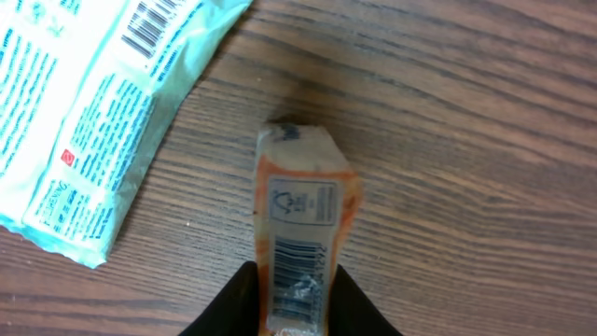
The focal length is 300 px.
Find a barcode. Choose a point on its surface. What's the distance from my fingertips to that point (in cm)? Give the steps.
Where the fingertips would meet: pixel (295, 277), depth ~ 9.5 cm
Barcode: pixel (299, 257), depth ~ 7.6 cm
Ahead = object depth - fingertip depth = 7.6 - 9.5 = -1.9 cm
Right of the fingertips ~ 0.1 cm
Down from the fingertips ~ -1.2 cm
Distance = sqrt(ahead**2 + right**2 + down**2) = sqrt((-1.9)**2 + 0.1**2 + (-1.2)**2) = 2.2 cm
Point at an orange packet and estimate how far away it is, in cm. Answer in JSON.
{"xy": [308, 182], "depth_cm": 7.3}
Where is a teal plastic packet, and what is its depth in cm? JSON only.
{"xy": [104, 59], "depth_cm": 9.8}
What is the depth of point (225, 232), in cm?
13.9
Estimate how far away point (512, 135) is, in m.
0.120
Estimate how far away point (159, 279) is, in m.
0.149
